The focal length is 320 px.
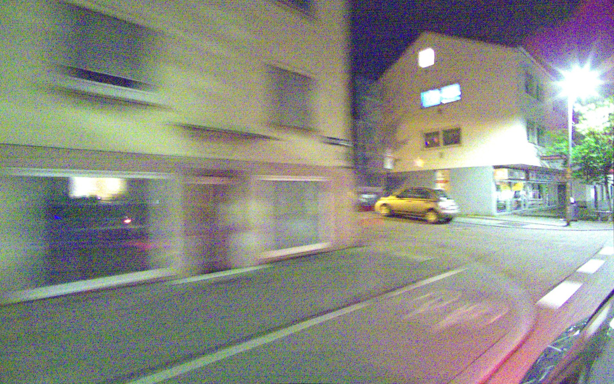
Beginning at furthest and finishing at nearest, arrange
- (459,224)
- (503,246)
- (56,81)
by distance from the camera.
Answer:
1. (459,224)
2. (503,246)
3. (56,81)

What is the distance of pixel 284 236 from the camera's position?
22.6 feet

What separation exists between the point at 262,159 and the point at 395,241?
4.57 meters

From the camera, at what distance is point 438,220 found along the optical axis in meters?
13.4

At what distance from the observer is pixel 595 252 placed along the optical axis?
781 cm

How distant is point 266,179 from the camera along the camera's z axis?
259 inches

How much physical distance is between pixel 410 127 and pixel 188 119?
2050cm

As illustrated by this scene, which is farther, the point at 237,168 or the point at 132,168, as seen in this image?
the point at 237,168

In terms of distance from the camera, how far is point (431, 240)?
9210 mm

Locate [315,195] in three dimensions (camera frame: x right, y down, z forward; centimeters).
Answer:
(30, 15, 751)

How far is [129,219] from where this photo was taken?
16.5ft

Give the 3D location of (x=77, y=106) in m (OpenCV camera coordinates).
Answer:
(-3.20, -1.13, 4.52)

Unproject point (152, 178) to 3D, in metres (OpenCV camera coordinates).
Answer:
(-2.44, -0.16, 5.14)

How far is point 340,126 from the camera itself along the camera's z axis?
804 cm

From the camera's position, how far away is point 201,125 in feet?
16.6

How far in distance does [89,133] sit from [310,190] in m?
4.38

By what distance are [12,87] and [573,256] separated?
423 inches

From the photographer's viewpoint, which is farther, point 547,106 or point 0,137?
point 547,106

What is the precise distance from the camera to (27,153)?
4100mm

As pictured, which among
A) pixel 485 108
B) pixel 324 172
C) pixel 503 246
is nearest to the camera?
pixel 324 172

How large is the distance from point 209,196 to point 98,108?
2.36 m

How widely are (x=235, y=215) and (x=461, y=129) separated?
1911cm

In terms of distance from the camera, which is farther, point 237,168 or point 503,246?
point 503,246
